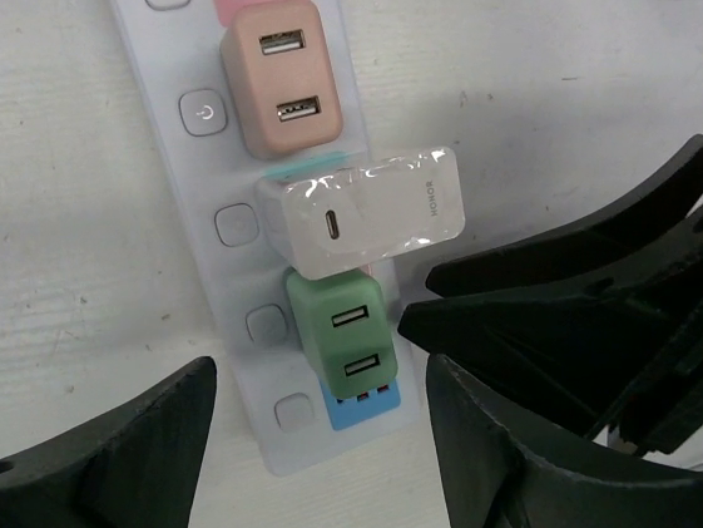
The camera sees the green adapter @ (343, 335) at a depth of 0.163 m.
The distance from the camera to the tan adapter @ (281, 79) comes out to 0.146 m.
Along the camera's viewing axis, the point at (439, 494) is 0.281 m out.
Depth-wise, of the point at (473, 270) and the point at (162, 418), the nearer is the point at (162, 418).
Looking through the camera, the point at (246, 79) is about 0.146 m away.
The picture puts the point at (679, 240) at a depth of 0.138 m.
